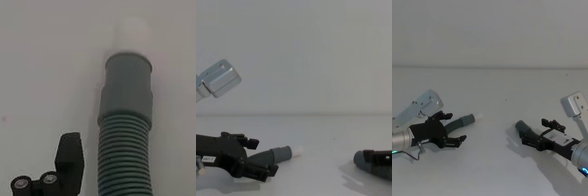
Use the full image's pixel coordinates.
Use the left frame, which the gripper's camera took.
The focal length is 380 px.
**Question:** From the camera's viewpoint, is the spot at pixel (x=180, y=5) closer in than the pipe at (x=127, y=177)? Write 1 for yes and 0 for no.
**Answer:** 0

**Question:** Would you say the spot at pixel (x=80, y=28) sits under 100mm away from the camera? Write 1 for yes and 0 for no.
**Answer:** 0

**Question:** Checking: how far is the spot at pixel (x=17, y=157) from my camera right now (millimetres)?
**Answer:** ~254mm

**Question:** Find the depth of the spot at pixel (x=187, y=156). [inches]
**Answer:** ~8.4in

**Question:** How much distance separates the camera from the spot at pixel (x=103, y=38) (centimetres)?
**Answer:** ~28.7cm

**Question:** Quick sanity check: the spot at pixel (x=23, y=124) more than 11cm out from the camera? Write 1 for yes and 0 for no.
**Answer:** 1

